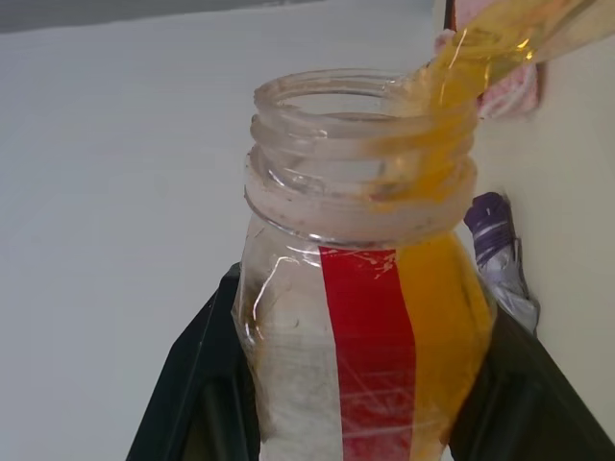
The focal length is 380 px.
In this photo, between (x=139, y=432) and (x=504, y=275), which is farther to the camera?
(x=504, y=275)

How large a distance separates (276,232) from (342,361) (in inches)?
0.95

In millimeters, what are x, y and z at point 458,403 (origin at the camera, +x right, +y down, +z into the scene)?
(26, 30, 65)

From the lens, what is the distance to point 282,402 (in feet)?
0.22

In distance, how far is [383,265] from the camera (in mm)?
64

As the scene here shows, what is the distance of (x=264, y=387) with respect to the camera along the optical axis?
0.07 meters

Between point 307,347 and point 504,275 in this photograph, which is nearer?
point 307,347

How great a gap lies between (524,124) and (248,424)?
459 mm

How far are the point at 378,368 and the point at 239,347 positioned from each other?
23 millimetres

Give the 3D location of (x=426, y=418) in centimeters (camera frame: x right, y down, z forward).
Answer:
(2.0, 3.2, 6.5)

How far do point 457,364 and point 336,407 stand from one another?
2.1 centimetres

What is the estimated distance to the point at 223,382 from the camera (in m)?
0.06

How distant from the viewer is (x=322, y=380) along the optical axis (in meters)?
0.06

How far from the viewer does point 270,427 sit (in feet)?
0.23

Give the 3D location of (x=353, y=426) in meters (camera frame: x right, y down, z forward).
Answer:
(0.008, 0.034, 0.065)

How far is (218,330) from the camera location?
0.219 feet

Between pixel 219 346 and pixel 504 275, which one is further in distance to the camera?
pixel 504 275

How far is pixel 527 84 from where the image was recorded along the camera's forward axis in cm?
37.1

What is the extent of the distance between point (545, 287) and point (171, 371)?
1.406ft

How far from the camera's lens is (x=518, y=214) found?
1.453 ft
